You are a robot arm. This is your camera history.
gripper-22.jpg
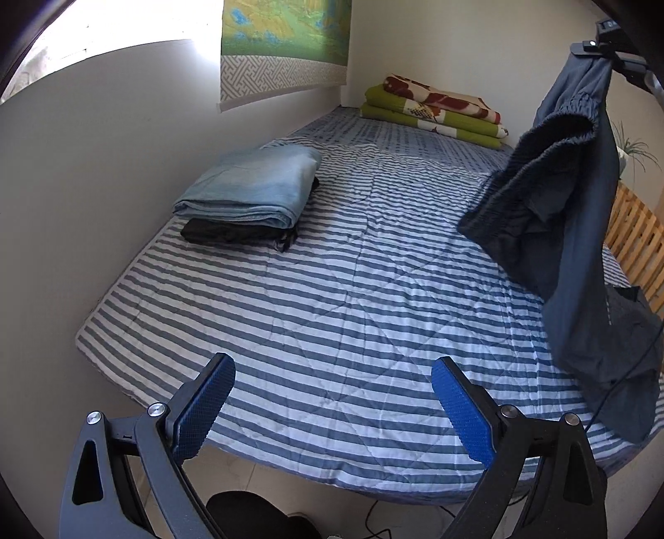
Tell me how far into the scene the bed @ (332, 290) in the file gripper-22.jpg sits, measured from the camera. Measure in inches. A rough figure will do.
14 inches
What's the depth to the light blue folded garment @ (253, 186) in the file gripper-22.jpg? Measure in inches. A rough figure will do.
16 inches
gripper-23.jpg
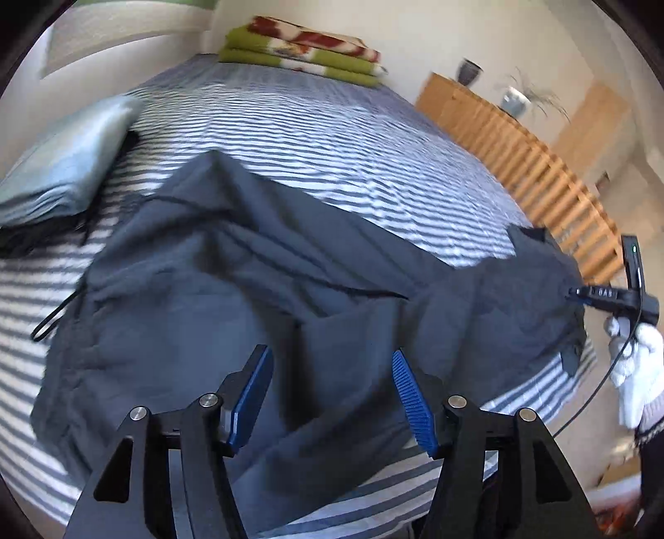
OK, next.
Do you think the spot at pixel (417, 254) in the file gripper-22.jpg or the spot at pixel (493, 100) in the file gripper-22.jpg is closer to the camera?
The spot at pixel (417, 254) in the file gripper-22.jpg
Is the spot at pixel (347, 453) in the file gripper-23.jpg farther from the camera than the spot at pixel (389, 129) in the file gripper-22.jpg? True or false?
False
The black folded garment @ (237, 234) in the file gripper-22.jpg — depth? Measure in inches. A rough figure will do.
15 inches
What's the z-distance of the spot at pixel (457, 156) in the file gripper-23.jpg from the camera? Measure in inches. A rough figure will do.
27 inches
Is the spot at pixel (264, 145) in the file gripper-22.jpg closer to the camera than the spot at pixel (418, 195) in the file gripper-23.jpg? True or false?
False
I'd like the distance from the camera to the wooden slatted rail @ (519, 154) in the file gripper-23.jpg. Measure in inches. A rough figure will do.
26 inches
